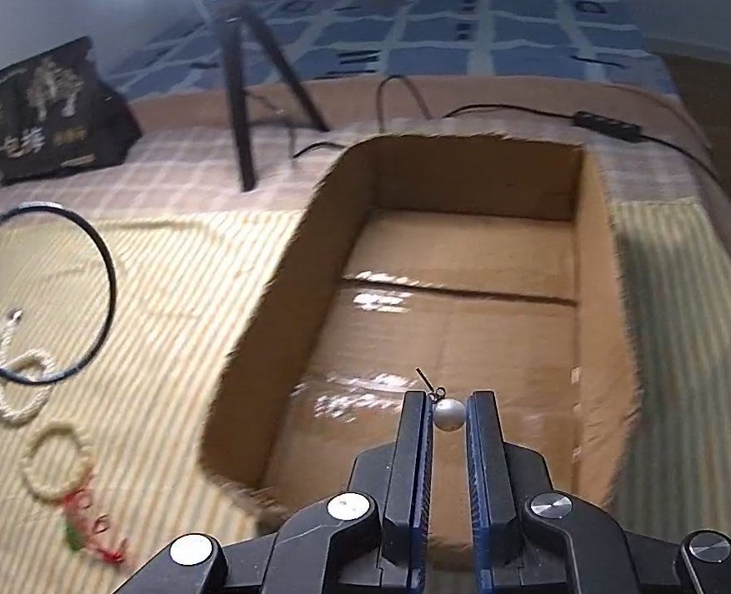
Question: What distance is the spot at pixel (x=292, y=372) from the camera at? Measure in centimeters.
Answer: ~28.3 cm

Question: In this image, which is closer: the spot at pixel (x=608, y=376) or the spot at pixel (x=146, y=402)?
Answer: the spot at pixel (x=608, y=376)

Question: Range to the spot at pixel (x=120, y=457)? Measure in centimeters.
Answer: ~27.7 cm

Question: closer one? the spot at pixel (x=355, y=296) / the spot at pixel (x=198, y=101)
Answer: the spot at pixel (x=355, y=296)

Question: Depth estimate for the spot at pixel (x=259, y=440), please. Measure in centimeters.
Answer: ~25.0 cm

